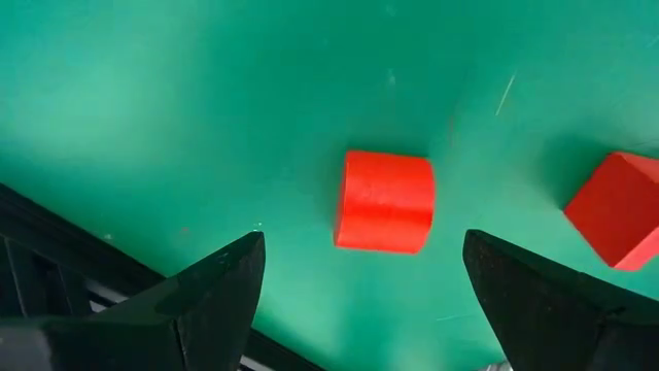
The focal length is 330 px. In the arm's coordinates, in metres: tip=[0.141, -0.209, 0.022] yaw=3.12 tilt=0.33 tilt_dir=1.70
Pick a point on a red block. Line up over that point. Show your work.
Red block: pixel (383, 201)
Where the gripper would land: (362, 243)
Offset right in the picture: about 0.006 m
Offset up in the picture: about 0.015 m
Picture right, in the arm's axes = (cos(yaw), sin(yaw)) = (cos(3.12), sin(3.12)) = (-1.000, 0.022)
Picture up, in the arm's axes = (-sin(yaw), cos(yaw)) = (-0.022, -1.000)
Move = offset right * picture right + offset up * picture up = 0.006 * (-1.000, 0.022) + 0.015 * (-0.022, -1.000) = (-0.006, -0.015) m
New position = tip + move = (0.141, -0.209) + (-0.006, -0.015) = (0.135, -0.224) m
Length of the move = sqrt((-0.006)^2 + (-0.015)^2) = 0.016 m
Already lined up (within 0.02 m)? 0.016 < 0.02, so yes
